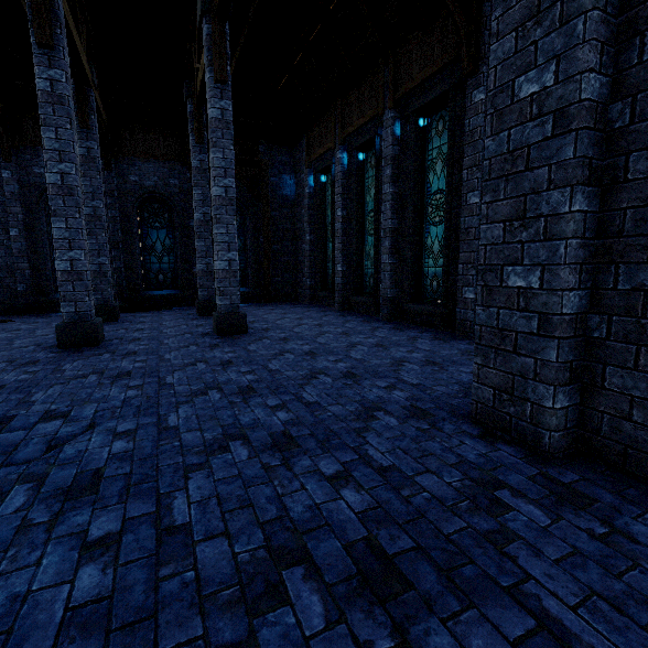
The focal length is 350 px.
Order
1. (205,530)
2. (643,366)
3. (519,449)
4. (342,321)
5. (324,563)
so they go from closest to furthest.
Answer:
(324,563) < (205,530) < (643,366) < (519,449) < (342,321)

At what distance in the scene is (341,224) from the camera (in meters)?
12.5

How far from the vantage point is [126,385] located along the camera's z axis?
4.74 m

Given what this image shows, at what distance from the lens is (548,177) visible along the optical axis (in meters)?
2.67

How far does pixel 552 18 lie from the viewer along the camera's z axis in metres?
2.55

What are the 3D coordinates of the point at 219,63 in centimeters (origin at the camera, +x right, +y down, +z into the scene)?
(-217, -545, 731)

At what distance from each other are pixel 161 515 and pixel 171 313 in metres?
11.5

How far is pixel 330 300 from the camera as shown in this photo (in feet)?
47.0

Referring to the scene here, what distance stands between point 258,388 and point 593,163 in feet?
13.0

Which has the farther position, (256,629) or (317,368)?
(317,368)

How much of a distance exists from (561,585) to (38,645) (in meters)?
2.33

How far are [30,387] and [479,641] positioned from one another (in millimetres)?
5597

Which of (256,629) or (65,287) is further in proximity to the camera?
(65,287)

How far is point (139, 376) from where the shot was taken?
202 inches

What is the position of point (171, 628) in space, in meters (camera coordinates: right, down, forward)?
(-0.65, 1.30, 1.51)

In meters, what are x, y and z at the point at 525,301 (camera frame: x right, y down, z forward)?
(1.66, -0.19, 2.91)

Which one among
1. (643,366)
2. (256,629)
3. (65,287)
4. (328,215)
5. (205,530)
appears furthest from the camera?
(328,215)

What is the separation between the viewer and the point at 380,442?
3120 mm

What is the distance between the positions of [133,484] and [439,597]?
210cm

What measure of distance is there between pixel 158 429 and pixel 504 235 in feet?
12.0

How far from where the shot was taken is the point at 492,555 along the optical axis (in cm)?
189

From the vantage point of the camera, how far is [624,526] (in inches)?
82.5

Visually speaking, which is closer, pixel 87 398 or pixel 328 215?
pixel 87 398
